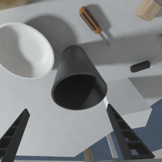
### Which one is deeper in the image, the plug seen at x=143, y=65 or the point at x=42, y=1?
The farther one is the plug seen at x=143, y=65.

### Depth to the screwdriver seen at x=91, y=22, please.
Its depth is about 160 mm.

### How much extra distance from the camera does the point at x=34, y=143 have compared with the block seen at x=148, y=9?
The gap is 357 mm.

